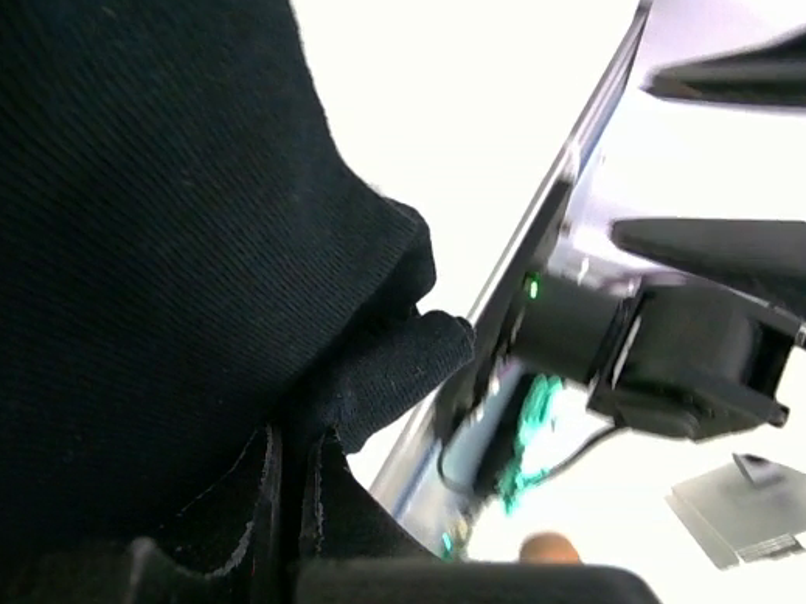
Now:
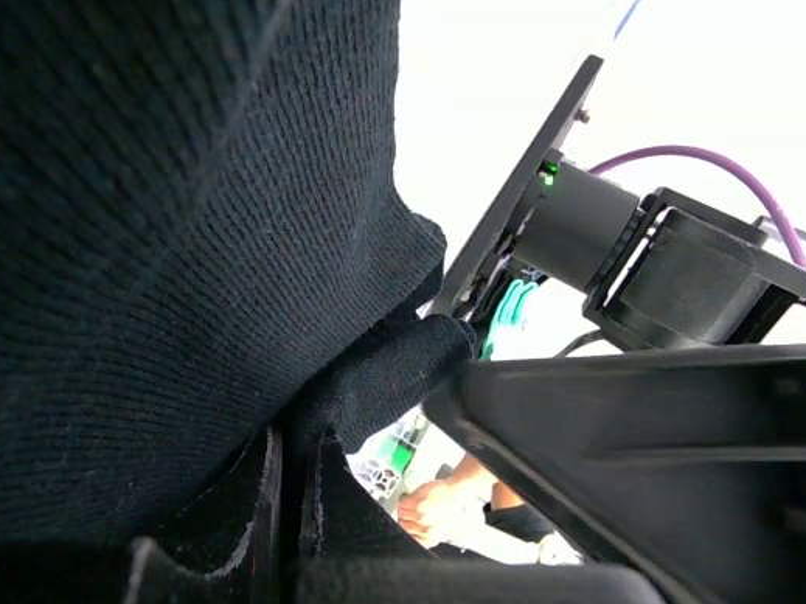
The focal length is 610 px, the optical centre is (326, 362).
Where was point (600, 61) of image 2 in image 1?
[568, 182]
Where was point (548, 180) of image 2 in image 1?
[533, 291]
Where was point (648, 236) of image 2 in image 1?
[631, 332]
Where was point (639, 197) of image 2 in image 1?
[618, 298]
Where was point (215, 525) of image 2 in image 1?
on the gripper
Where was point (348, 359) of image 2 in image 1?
moved
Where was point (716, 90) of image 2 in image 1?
[696, 191]
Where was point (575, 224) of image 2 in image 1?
[562, 327]
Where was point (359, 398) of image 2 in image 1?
moved
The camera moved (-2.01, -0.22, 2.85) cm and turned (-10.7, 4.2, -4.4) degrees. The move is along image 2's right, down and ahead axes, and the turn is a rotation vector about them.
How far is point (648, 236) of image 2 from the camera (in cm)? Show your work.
Same point in image 1: (631, 332)
Lens distortion: small
Corrected for the turn = (631, 332) rotated by (10.7, -4.2, 4.4) degrees = (589, 240)
Parallax in x = 589 - 648 = -59 px
Pixels from centre = 589 - 326 = 263 px
Depth = (focal length * move right - pixels from centre * move ahead) / parallax = (610 * (-2.01) - 263 * 2.85) / (-59) = (-1226.1 - 749.55) / (-59) = -1975.65 / (-59) = 33.5 cm
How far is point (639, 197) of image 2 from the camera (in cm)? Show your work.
Same point in image 1: (618, 298)
Lens distortion: small
Corrected for the turn = (618, 298) rotated by (10.7, -4.2, 4.4) degrees = (582, 205)
Parallax in x = 582 - 639 = -57 px
Pixels from centre = 582 - 326 = 256 px
Depth = (focal length * move right - pixels from centre * move ahead) / parallax = (610 * (-2.01) - 256 * 2.85) / (-57) = (-1226.1 - 729.6) / (-57) = -1955.7 / (-57) = 34.3 cm
